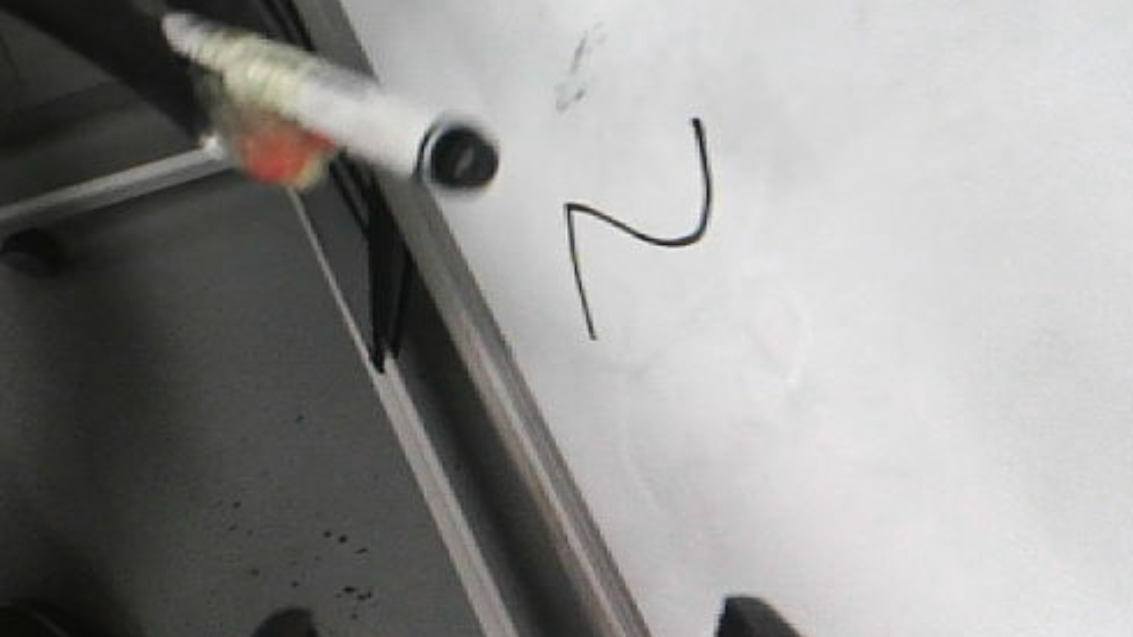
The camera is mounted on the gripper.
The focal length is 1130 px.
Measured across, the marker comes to 0.5 inches.
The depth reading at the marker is 8.6 inches.
